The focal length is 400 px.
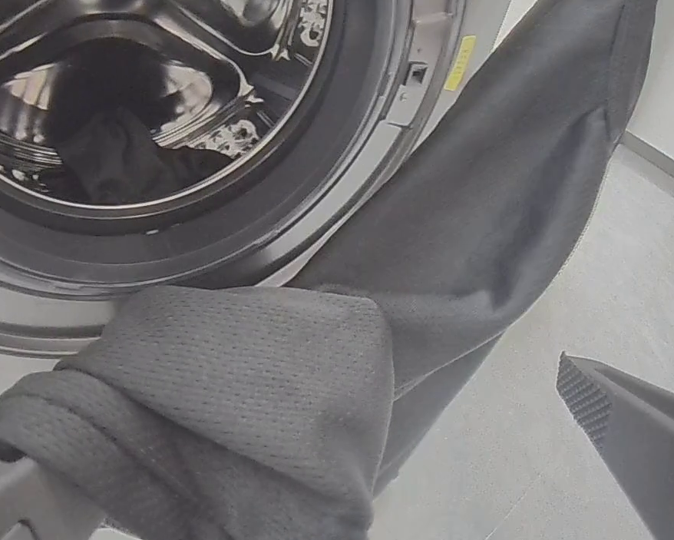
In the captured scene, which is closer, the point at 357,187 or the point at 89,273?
the point at 89,273

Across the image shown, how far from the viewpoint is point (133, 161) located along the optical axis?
1.175 ft

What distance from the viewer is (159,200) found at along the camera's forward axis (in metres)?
0.34

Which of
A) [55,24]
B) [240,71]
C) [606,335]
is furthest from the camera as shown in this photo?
[606,335]

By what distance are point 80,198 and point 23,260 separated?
0.13 m

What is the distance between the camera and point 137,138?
36.7cm

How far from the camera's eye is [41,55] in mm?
343

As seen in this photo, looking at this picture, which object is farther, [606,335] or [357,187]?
[606,335]

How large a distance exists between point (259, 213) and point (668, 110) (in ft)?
7.50

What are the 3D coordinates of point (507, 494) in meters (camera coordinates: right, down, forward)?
(0.236, 0.338, 0.538)

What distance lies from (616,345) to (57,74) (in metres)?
1.10

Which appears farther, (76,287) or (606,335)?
(606,335)

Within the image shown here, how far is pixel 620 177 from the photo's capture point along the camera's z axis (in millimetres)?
1507

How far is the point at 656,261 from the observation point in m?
1.07

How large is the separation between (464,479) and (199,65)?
2.230 ft

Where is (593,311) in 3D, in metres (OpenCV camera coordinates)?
(0.597, 0.125, 0.853)

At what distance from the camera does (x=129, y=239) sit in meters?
0.31

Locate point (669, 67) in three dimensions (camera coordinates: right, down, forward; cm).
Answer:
(169.6, -91.8, 144.0)

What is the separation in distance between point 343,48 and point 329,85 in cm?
3.6

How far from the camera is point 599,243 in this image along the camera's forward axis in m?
1.07

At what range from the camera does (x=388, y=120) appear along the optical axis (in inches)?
12.63

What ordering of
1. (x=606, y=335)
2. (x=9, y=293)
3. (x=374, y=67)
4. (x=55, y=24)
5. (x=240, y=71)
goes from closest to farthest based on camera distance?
(x=9, y=293) → (x=374, y=67) → (x=55, y=24) → (x=240, y=71) → (x=606, y=335)

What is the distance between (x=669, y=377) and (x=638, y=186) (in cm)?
115.0
